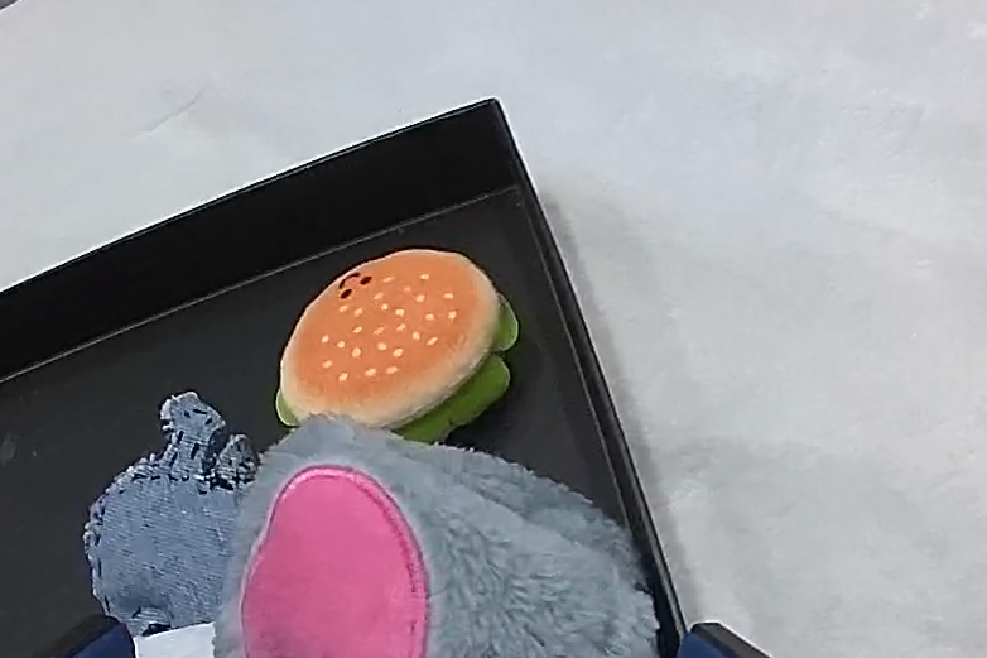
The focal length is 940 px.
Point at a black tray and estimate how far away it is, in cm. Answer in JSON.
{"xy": [75, 443], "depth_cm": 29.0}
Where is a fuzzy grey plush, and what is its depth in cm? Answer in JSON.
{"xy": [452, 647], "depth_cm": 14.2}
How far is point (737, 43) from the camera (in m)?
0.297
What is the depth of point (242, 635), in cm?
16.1
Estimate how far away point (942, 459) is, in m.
0.196
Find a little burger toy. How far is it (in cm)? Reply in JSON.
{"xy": [398, 344], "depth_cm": 22.8}
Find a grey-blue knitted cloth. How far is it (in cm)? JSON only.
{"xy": [162, 543], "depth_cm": 23.2}
